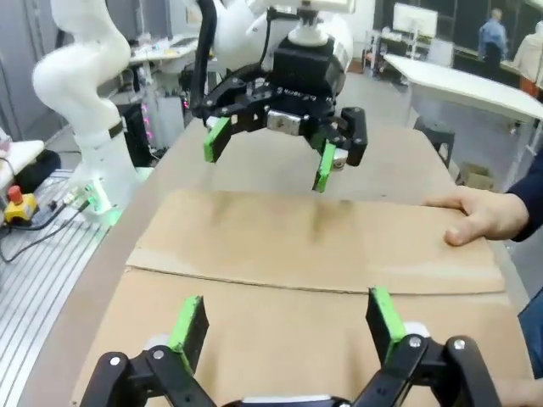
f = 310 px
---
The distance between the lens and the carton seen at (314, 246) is 0.264 meters.
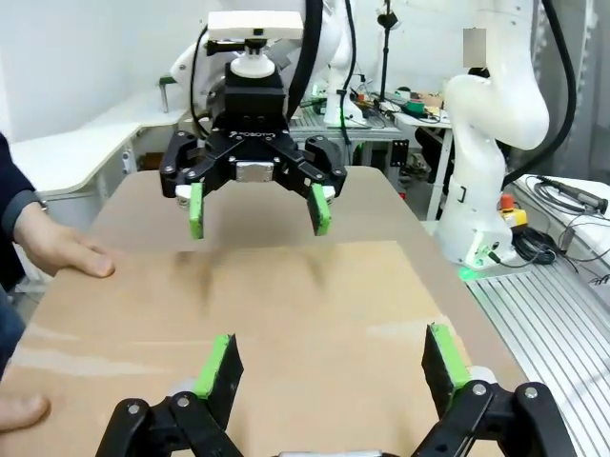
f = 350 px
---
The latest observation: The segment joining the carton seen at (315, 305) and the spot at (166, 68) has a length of 2.909 meters.
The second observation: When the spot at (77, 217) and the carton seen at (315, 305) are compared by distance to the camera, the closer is the carton seen at (315, 305).
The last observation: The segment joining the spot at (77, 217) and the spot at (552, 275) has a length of 1.321 meters.
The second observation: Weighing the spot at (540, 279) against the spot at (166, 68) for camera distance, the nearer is the spot at (540, 279).
